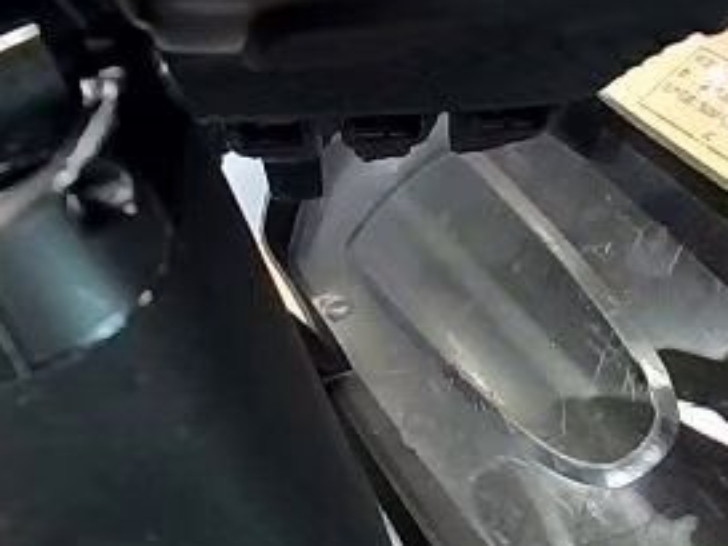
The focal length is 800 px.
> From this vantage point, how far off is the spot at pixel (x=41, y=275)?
Around 5.9 centimeters.
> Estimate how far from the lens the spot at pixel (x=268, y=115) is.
Around 7.3 centimeters.
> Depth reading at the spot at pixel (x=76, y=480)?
Around 6.6 centimeters.
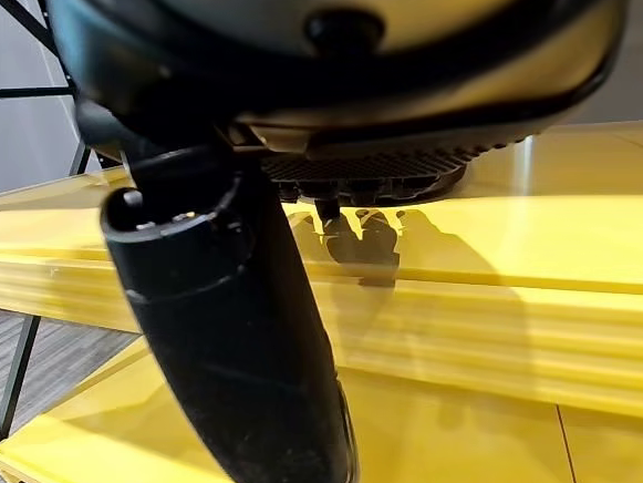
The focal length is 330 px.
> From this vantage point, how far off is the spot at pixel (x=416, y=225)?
Around 16.3 centimeters.
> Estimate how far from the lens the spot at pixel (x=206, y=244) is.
Around 5.9 centimeters.
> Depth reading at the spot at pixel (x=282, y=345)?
Around 6.9 centimeters.
